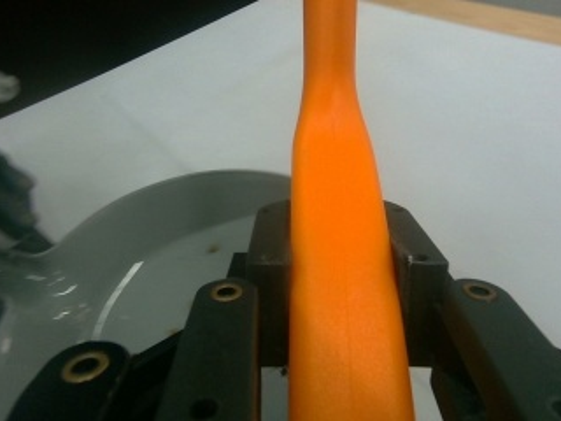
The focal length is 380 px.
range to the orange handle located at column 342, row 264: 8.2 cm.
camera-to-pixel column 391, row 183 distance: 23.7 cm.
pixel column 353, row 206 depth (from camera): 9.1 cm.
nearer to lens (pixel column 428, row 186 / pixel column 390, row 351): Pixel column 390, row 351.
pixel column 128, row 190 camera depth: 27.9 cm.
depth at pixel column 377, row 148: 26.0 cm.
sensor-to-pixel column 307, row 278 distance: 8.1 cm.
